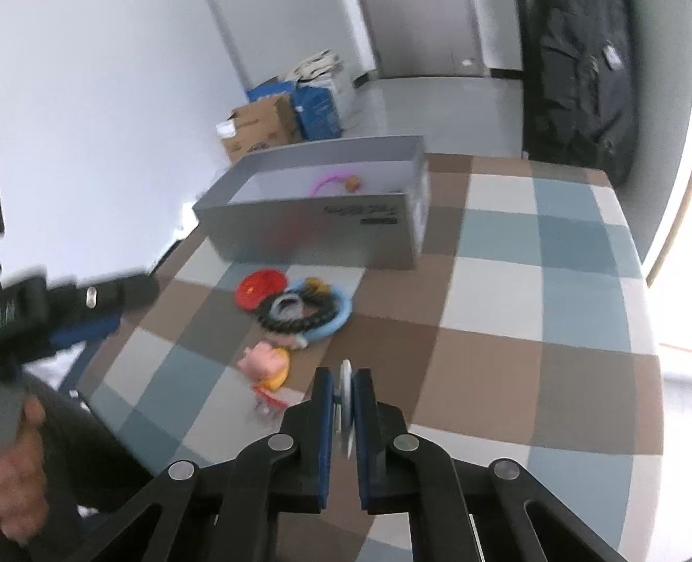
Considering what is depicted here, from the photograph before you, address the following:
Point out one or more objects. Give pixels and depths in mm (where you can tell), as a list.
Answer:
- silver round badge [346,410]: 105 mm
- black beaded bracelet [306,313]
- pink pig charm [265,361]: 175 mm
- grey box [314,234]: 226 mm
- red round badge [260,288]: 241 mm

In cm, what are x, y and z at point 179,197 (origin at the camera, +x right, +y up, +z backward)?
(-60.6, 30.9, -104.5)

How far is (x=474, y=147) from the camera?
3.812ft

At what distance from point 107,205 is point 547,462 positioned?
1.141 m

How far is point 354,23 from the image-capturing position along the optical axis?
1.863m

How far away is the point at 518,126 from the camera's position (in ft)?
4.049

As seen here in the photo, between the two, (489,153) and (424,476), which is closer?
(424,476)

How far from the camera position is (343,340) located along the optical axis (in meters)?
0.197

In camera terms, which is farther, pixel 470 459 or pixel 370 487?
pixel 470 459

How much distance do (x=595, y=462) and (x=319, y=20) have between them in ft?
7.441

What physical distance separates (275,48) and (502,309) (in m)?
1.707

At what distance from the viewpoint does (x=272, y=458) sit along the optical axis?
0.068m

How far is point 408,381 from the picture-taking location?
167 millimetres

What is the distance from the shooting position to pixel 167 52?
32.10 inches

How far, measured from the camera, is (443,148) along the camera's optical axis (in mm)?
1202

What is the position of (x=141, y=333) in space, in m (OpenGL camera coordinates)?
(-0.185, -0.045, -0.248)

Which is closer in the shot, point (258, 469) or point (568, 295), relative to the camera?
point (258, 469)

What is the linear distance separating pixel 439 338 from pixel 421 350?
0.013 m
